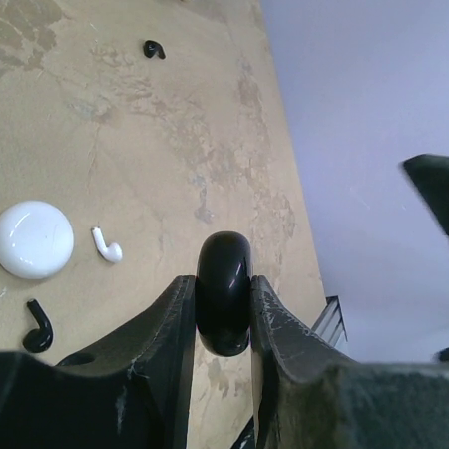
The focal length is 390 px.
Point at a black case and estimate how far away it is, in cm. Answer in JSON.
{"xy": [222, 265], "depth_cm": 13.8}
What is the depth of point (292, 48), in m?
0.735
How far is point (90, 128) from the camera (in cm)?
31.3
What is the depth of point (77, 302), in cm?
27.6
